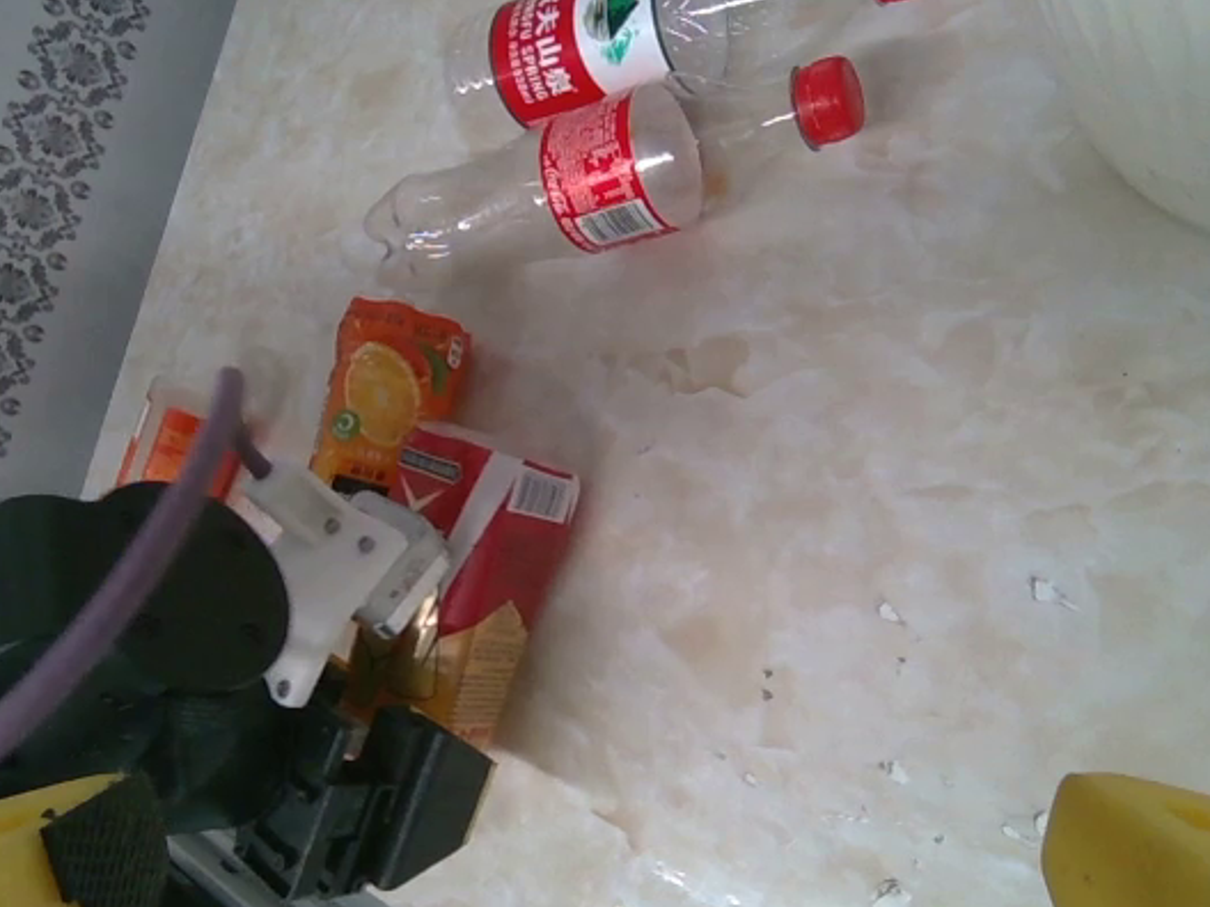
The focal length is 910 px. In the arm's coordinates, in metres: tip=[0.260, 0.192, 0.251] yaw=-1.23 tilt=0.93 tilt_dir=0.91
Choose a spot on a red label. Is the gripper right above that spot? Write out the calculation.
Red label: at (601, 204)
Going straight down, the gripper lands at: (1044, 771)
Error right in the image: about -0.128 m
Error up in the image: about 0.222 m
Image right, in the arm's axes = (cos(yaw), sin(yaw)) = (cos(-1.23), sin(-1.23)) = (0.334, -0.942)
Image up, in the arm's axes = (-sin(yaw), cos(yaw)) = (0.942, 0.334)
Move = error right * image right + error up * image up = -0.128 * (0.334, -0.942) + 0.222 * (0.942, 0.334) = (0.166, 0.195) m
New position = tip + move = (0.260, 0.192) + (0.166, 0.195) = (0.426, 0.387) m
Length of the move = sqrt(0.166^2 + 0.195^2) = 0.256 m
Lined up (within 0.02 m)? 0.256 >= 0.02, so no
